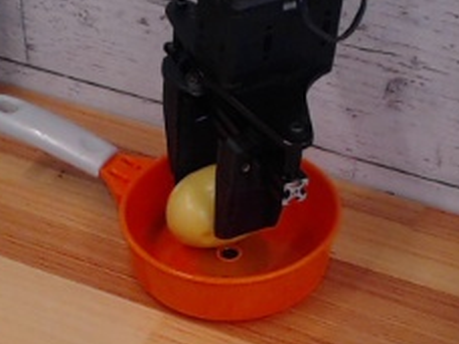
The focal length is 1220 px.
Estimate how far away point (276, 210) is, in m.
0.48
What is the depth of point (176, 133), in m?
0.50
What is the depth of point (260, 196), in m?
0.48
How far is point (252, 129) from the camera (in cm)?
44.9
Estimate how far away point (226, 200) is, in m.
0.47
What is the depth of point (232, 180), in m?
0.46
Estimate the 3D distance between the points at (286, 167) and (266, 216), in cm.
4.8
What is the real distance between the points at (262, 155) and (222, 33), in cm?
4.6
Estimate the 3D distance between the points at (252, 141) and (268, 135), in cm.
0.6
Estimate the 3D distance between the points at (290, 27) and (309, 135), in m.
0.04
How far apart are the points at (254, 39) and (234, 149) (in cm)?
4.0
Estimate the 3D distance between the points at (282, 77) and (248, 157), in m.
0.04
